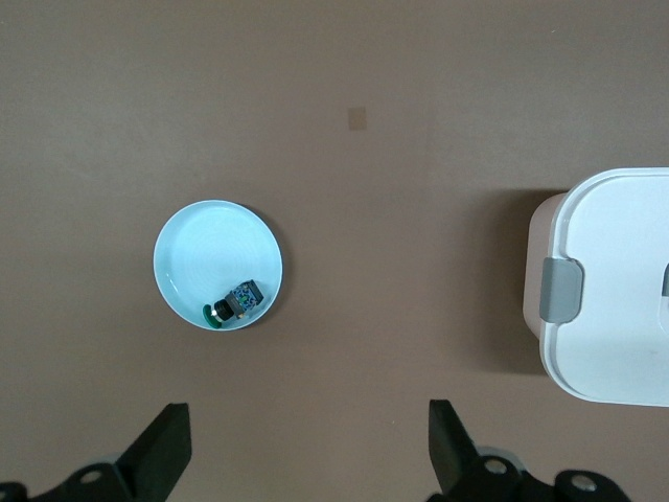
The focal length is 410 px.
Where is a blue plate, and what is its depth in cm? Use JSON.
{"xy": [199, 260], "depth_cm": 57.6}
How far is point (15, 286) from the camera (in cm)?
61.0
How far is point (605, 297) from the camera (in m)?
0.391
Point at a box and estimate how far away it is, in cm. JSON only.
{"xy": [617, 302], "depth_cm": 39.0}
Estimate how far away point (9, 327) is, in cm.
62.0
